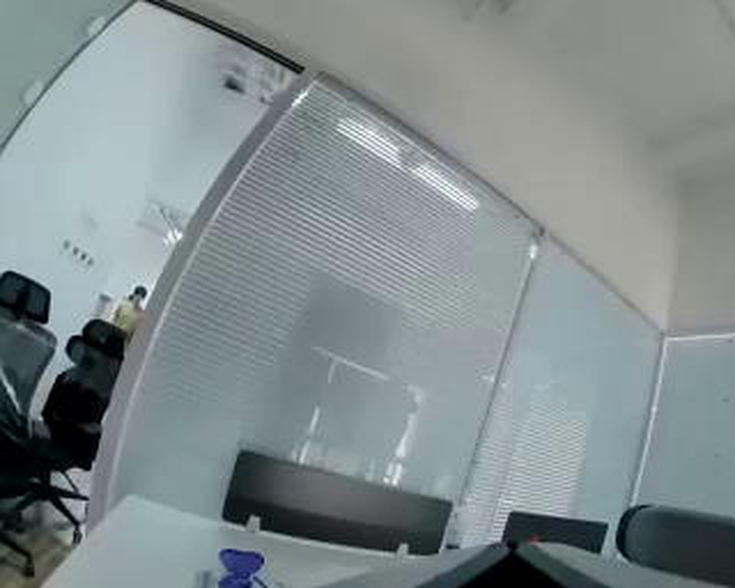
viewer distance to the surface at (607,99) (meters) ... 1.89
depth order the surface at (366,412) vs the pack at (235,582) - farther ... surface at (366,412)
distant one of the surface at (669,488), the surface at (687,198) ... surface at (687,198)
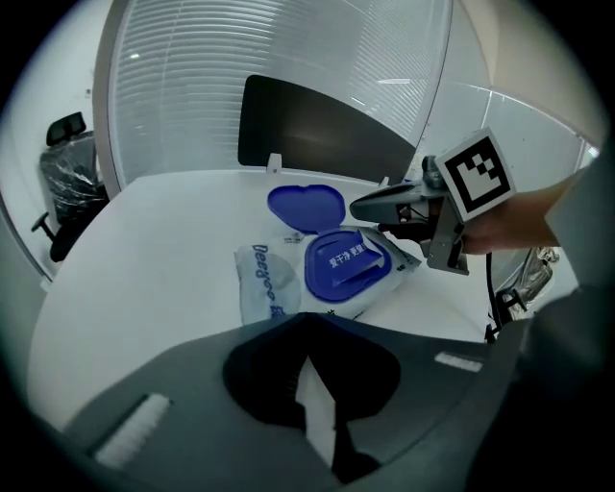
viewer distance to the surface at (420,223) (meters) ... 0.14
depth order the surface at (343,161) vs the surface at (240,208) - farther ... surface at (343,161)
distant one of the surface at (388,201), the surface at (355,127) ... surface at (355,127)
